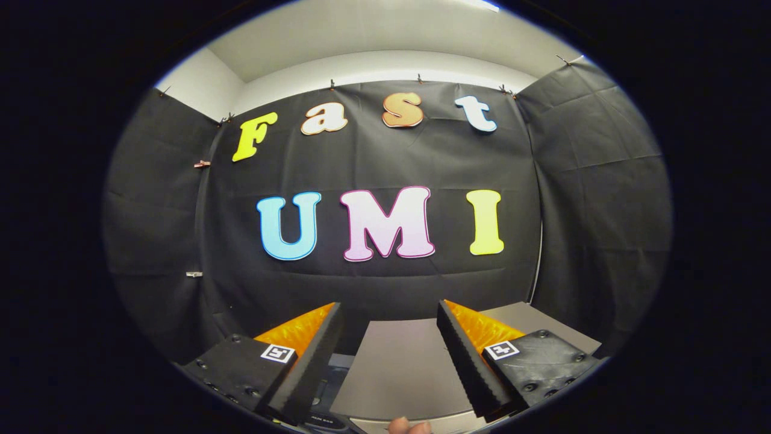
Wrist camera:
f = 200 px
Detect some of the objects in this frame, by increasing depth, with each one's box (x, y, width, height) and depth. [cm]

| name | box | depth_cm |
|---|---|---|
| yellow letter I | [466, 190, 38, 66] | 76.3 |
| pink letter M | [340, 186, 95, 76] | 78.6 |
| blue letter U | [257, 192, 65, 68] | 78.8 |
| black curtain | [202, 81, 338, 273] | 82.1 |

